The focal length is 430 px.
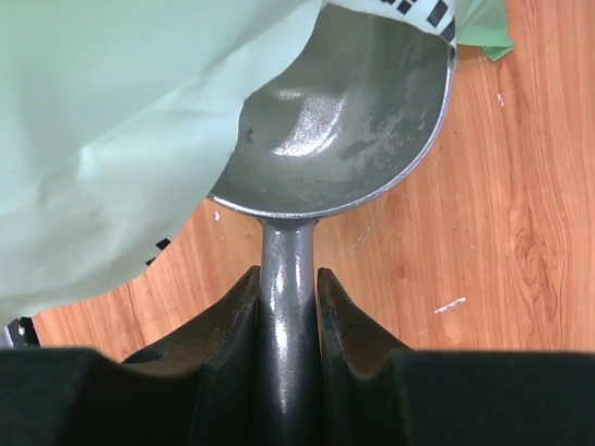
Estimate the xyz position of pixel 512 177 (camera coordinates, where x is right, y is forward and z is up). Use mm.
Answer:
(160, 310, 34)

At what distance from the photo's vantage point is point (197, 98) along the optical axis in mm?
84

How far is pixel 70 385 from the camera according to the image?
0.117 feet

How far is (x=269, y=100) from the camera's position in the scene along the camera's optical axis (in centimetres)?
13.3

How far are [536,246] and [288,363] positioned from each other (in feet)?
0.939

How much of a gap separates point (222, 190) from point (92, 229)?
34 millimetres

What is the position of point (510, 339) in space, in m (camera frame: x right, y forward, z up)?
(0.170, 0.331, -0.093)

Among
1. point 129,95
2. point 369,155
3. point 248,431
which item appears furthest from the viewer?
point 369,155

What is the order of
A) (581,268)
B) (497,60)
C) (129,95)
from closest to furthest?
(129,95) → (497,60) → (581,268)

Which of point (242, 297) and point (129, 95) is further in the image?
point (242, 297)

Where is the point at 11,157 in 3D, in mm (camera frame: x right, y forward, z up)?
(-51, 76, 12)

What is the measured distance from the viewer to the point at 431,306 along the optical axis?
31.9 cm

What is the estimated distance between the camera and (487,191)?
0.310 metres

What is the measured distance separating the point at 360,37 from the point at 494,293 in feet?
0.850

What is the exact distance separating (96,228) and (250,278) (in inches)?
2.15

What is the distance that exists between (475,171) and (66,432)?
0.314 metres

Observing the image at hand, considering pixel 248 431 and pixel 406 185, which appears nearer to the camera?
pixel 248 431

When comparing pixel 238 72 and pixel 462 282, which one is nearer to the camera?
pixel 238 72

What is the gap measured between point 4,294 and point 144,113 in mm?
47

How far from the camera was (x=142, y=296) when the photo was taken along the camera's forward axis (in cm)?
29.6

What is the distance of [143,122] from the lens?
0.267ft

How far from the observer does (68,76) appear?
7.5 centimetres

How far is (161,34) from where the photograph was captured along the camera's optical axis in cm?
7.7
